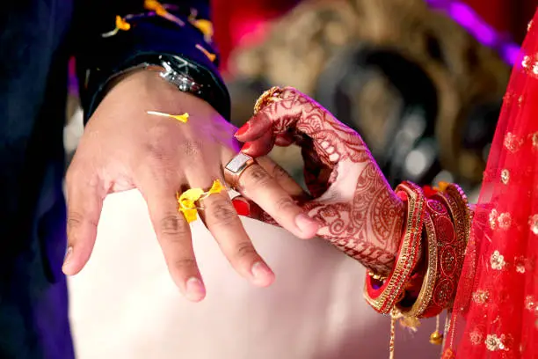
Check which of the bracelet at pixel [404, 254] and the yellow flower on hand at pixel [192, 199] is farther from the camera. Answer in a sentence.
I think the bracelet.
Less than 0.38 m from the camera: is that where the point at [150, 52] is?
No.
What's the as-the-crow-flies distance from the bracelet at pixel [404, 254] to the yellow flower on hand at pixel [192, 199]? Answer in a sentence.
It's about 0.141 m.
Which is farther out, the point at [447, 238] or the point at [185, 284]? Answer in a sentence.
I think the point at [447, 238].
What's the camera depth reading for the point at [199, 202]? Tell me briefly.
Roughly 0.420 m.
